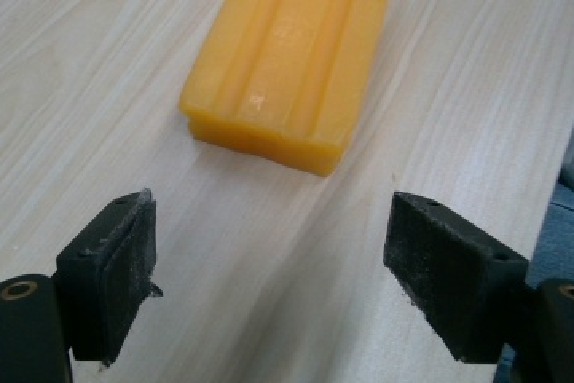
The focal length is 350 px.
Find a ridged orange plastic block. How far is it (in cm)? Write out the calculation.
Position in the image: (289, 67)
Edges: (204, 44), (364, 91)
Span in the image = √((364 − 204)² + (91 − 44)²) = 167 px
Real span ≈ 7.0 cm
Depth = focal length × real span / span in the image = 350 × 7.0 / 167 = 14.7 cm
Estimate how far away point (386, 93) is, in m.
0.170
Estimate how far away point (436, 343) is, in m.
0.133
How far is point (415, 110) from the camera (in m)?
0.166
